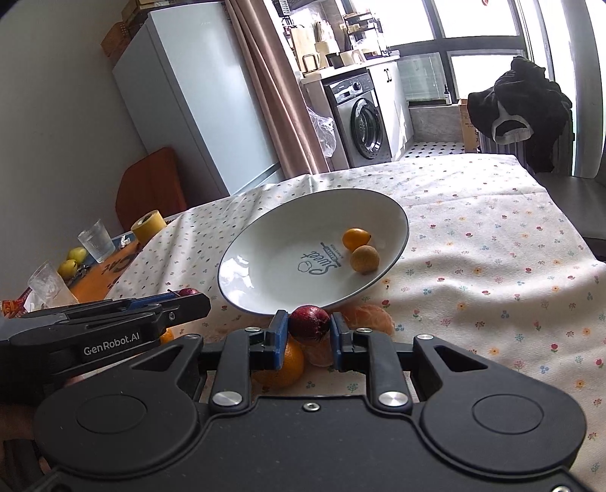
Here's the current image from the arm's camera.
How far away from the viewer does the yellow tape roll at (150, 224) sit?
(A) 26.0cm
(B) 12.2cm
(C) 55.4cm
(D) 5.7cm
(C) 55.4cm
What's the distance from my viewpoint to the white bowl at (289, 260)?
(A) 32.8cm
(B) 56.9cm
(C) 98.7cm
(A) 32.8cm
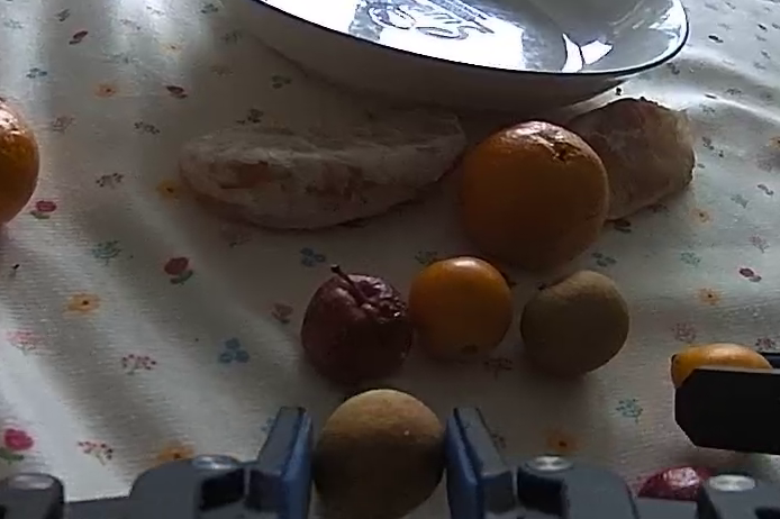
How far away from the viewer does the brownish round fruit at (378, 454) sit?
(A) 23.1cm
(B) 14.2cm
(B) 14.2cm
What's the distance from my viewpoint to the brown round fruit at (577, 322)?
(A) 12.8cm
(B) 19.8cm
(B) 19.8cm
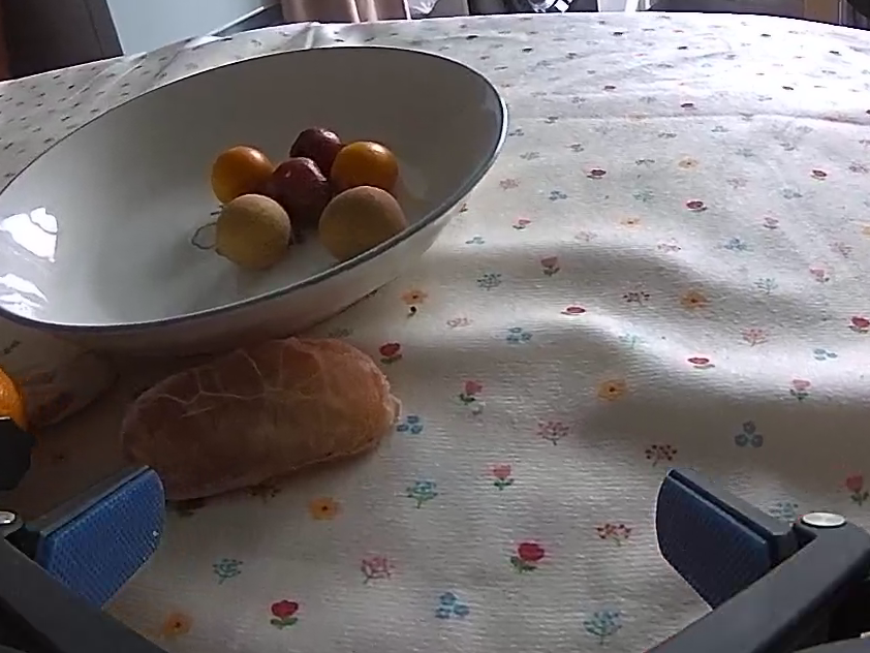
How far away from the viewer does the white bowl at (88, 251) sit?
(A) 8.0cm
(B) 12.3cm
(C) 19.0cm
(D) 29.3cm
(D) 29.3cm
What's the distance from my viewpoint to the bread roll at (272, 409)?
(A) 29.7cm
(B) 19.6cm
(B) 19.6cm
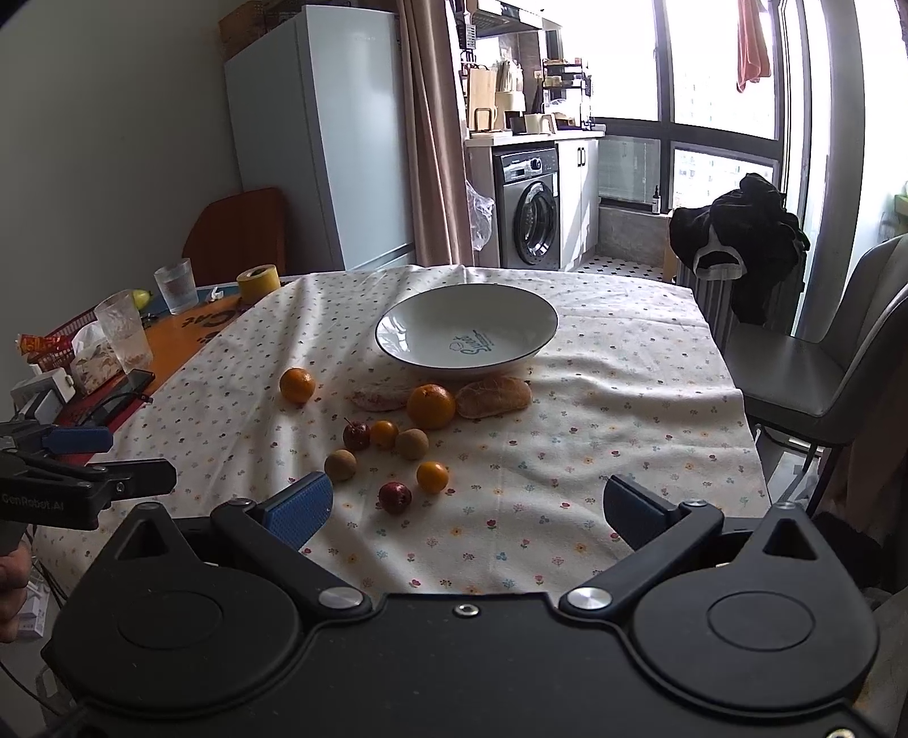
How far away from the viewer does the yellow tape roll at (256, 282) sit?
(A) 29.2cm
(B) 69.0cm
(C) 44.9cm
(B) 69.0cm
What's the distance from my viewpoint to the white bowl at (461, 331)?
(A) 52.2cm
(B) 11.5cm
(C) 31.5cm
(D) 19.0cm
(A) 52.2cm
